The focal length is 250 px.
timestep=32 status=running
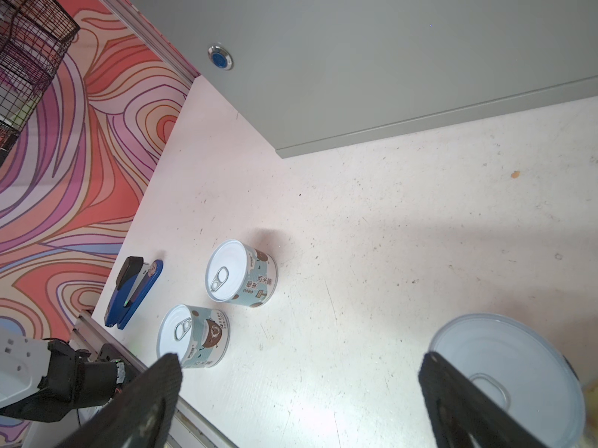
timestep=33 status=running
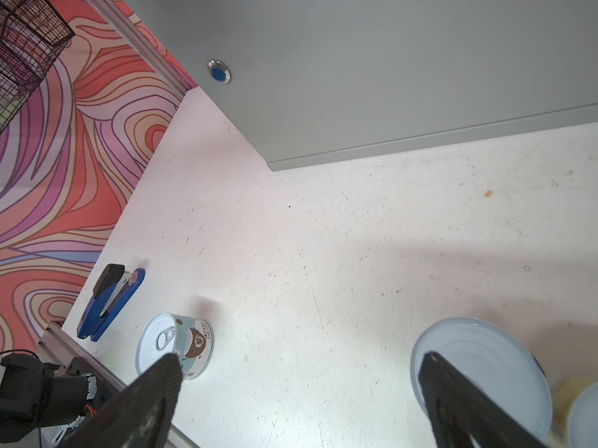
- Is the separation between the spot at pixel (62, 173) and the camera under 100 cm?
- Yes.
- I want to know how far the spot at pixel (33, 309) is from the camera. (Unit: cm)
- Roughly 59.2 cm.
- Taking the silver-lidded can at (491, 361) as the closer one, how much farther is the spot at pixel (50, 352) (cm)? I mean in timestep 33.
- Roughly 38.7 cm.
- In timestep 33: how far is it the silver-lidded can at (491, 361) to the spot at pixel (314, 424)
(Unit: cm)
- Roughly 17.5 cm.
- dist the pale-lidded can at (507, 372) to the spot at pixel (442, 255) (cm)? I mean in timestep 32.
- Roughly 11.1 cm.
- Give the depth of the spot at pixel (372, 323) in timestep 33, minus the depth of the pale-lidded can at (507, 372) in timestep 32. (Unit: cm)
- 11.4 cm.
